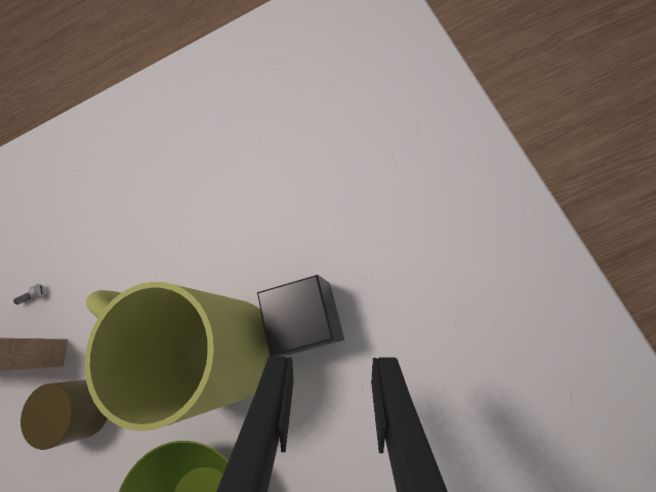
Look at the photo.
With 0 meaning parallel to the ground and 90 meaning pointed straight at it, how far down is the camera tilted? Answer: 72°
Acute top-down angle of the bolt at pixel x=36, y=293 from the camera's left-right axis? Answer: 21°
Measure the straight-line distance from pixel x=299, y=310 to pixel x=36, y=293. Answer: 22.8 centimetres
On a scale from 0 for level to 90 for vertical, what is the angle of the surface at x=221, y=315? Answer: 90°
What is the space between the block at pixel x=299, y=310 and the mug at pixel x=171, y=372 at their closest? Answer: 0.7 centimetres
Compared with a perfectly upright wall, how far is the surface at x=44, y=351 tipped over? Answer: 0°
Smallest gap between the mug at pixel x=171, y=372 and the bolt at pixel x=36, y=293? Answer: 10.4 centimetres
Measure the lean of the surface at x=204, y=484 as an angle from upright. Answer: 90°
